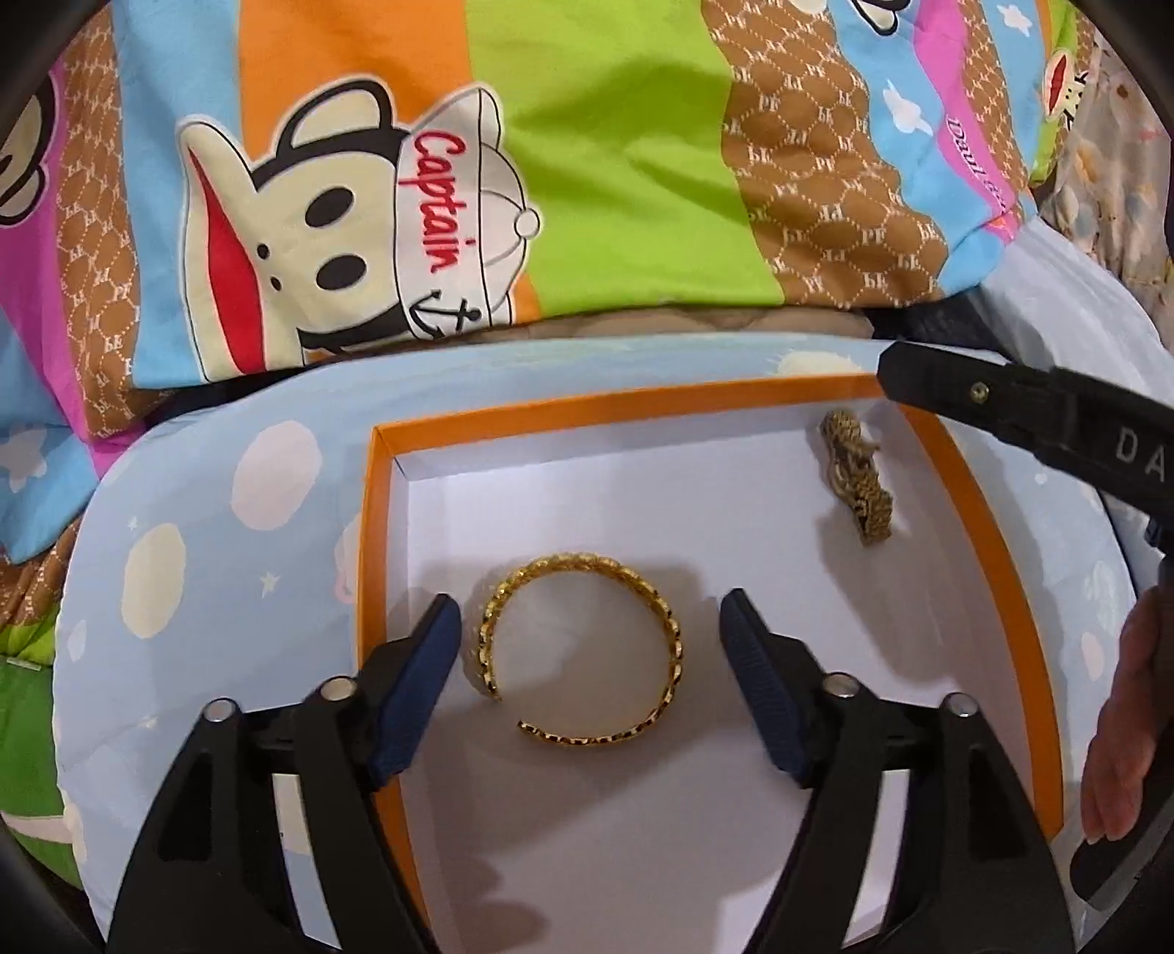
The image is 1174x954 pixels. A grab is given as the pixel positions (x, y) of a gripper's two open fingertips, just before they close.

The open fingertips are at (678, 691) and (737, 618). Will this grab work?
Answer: No

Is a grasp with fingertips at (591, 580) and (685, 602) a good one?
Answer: No

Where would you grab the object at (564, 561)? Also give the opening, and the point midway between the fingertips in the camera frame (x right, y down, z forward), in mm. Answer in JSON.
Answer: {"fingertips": [[459, 560], [733, 634]], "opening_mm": 88, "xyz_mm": [2, 37, 132]}

